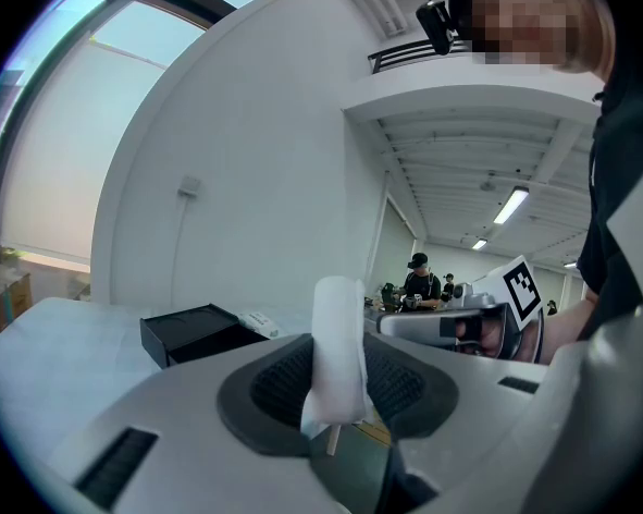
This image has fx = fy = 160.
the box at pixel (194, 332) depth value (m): 0.3
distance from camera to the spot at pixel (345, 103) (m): 1.2
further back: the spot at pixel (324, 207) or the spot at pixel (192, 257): spot at pixel (324, 207)
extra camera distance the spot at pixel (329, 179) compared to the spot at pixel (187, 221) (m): 0.6
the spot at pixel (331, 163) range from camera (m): 1.2
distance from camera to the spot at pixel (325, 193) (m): 1.3
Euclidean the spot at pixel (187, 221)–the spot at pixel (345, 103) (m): 1.6
